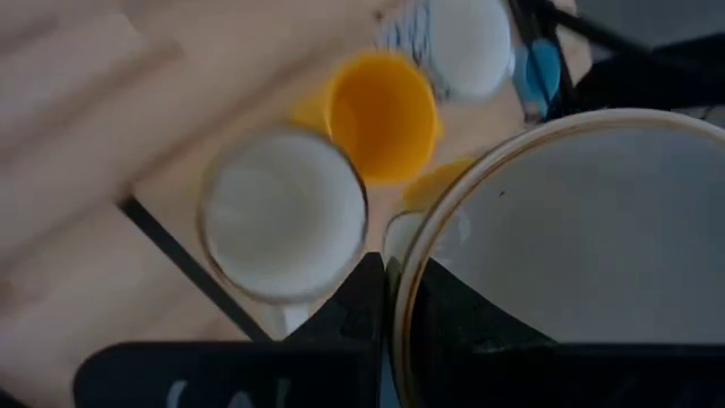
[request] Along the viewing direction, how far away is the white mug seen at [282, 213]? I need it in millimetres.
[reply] 200 mm
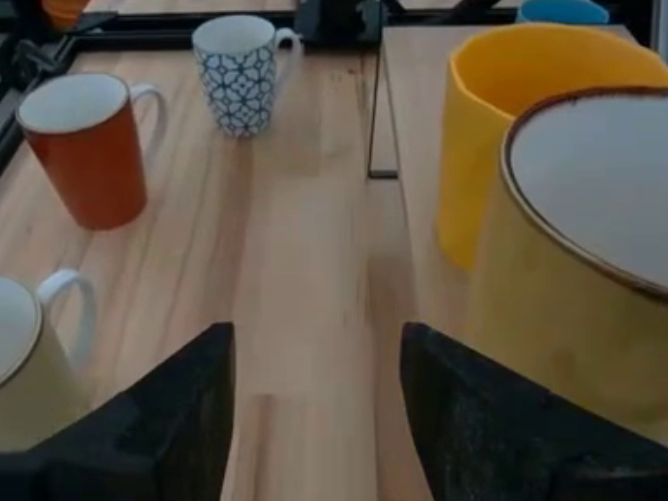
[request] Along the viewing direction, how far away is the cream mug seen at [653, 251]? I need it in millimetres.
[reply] 153 mm
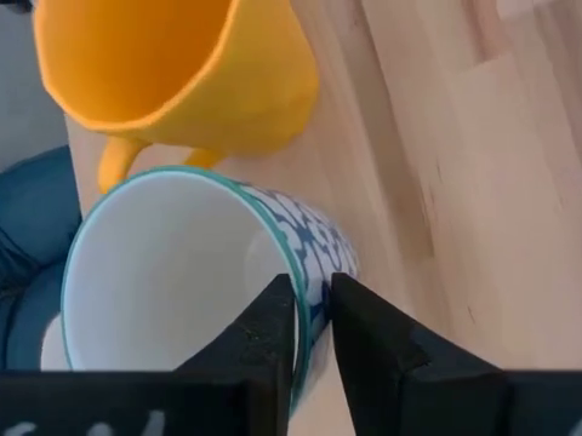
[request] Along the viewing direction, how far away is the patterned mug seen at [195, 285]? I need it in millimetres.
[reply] 158 mm
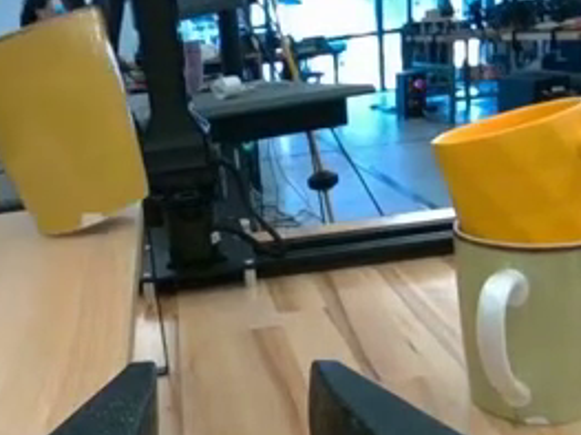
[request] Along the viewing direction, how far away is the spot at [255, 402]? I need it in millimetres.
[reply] 499 mm
